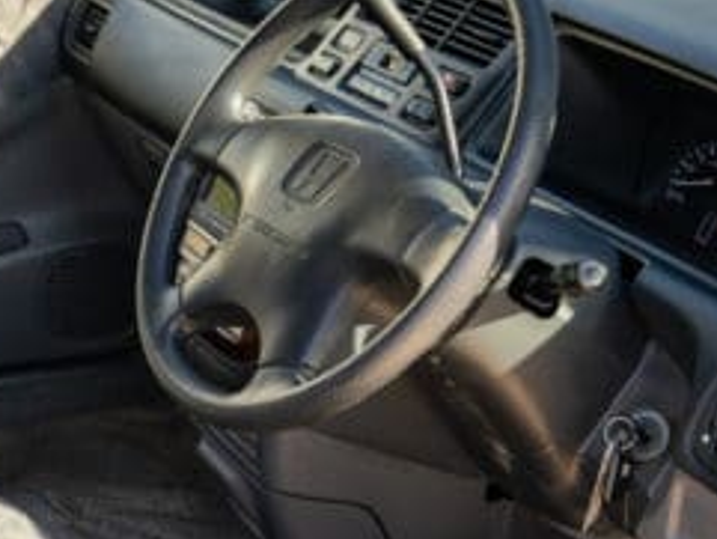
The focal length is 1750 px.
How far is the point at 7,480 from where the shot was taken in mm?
2989

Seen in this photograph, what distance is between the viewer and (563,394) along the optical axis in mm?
1752

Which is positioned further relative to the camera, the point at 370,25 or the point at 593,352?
the point at 370,25

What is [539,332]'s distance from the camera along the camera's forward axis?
5.66 ft

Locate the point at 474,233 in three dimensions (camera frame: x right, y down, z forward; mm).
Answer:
(98, -30, 1513)

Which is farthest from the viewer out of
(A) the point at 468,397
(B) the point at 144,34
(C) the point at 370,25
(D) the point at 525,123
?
(B) the point at 144,34

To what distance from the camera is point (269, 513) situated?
8.01ft

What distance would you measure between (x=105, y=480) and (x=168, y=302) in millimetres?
1235

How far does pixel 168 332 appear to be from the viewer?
1.80 meters

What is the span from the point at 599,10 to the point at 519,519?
2.37 feet

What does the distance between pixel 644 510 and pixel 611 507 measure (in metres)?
0.05

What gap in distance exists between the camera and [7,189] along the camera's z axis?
10.1 ft

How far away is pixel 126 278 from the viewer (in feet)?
10.4

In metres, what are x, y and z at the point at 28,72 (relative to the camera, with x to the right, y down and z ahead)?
(-0.58, -0.34, 3.07)

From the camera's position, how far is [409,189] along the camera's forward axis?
5.43ft

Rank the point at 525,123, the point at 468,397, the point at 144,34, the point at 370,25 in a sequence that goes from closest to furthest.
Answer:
the point at 525,123
the point at 468,397
the point at 370,25
the point at 144,34

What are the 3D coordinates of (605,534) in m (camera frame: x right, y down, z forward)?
(0.26, 0.28, 1.87)

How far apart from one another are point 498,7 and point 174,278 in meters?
0.58

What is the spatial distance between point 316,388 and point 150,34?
1350 millimetres

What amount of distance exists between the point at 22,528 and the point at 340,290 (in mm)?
463

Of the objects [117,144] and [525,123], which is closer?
[525,123]

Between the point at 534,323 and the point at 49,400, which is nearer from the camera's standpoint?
the point at 534,323

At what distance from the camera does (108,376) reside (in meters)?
3.17
